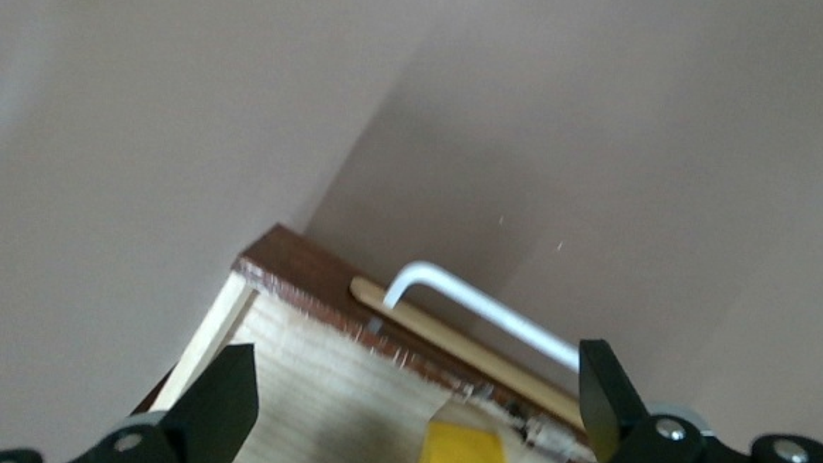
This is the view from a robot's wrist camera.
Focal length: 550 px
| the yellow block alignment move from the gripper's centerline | 2 centimeters to the right / 14 centimeters down. |
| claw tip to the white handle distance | 15 centimeters. |
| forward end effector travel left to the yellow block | 15 centimeters. |
